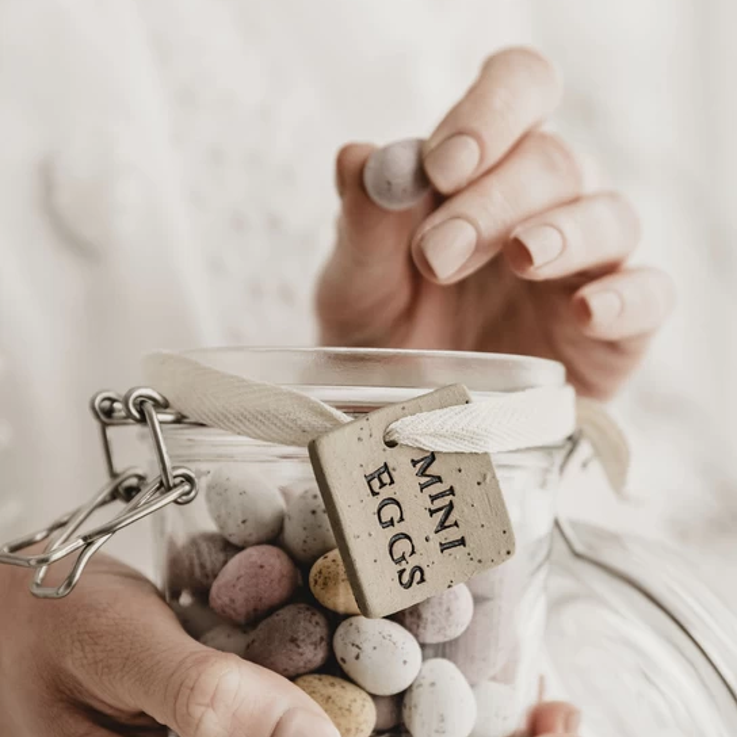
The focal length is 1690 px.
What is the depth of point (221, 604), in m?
0.398
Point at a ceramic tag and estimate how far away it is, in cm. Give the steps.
Position in the image: (409, 508)
Opposite edges: (355, 422), (455, 581)
Size in the image = sqrt((455 - 355)^2 + (581 - 422)^2) = 188 px
Real size ≈ 4.2 cm
Distance = focal length * real size / size in the image = 1690 * 4.2 / 188 = 37.8 cm
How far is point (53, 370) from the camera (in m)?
0.570
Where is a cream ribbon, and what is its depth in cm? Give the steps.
Position in the image: (416, 428)
Opposite edges: (148, 380), (623, 436)
Size in the image = sqrt((623 - 148)^2 + (436 - 380)^2) = 478 px
Real size ≈ 10.9 cm
Distance = focal length * real size / size in the image = 1690 * 10.9 / 478 = 38.5 cm
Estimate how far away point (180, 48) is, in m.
0.604
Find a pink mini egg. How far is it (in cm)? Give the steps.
Position in the image: (254, 584)
Opposite edges: (213, 610), (291, 560)
Size in the image = sqrt((291 - 213)^2 + (610 - 560)^2) = 93 px
Real size ≈ 2.2 cm
Distance = focal length * real size / size in the image = 1690 * 2.2 / 93 = 40.0 cm
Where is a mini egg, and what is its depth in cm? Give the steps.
Position in the image: (377, 653)
Opposite edges: (335, 630), (415, 675)
Size in the image = sqrt((415 - 335)^2 + (675 - 630)^2) = 92 px
Real size ≈ 2.1 cm
Distance = focal length * real size / size in the image = 1690 * 2.1 / 92 = 38.6 cm
